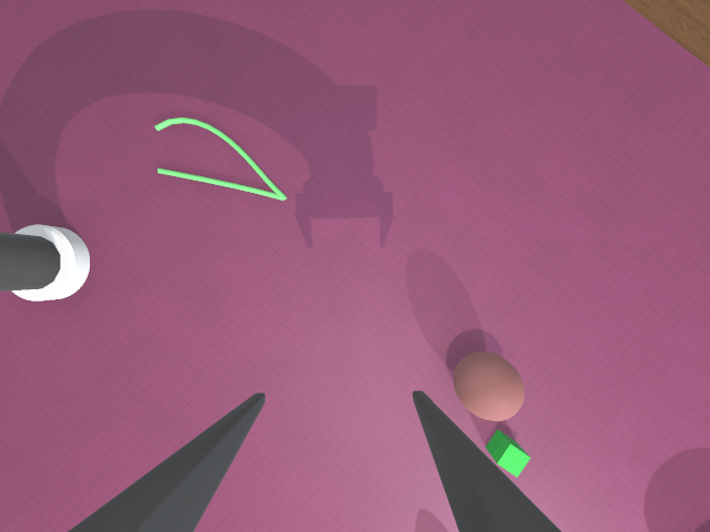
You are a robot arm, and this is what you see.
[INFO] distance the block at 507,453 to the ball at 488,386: 10 cm.
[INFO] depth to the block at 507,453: 28 cm.
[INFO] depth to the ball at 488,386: 24 cm.
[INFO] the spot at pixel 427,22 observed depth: 32 cm.
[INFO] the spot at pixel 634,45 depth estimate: 31 cm.
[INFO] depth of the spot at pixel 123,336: 31 cm.
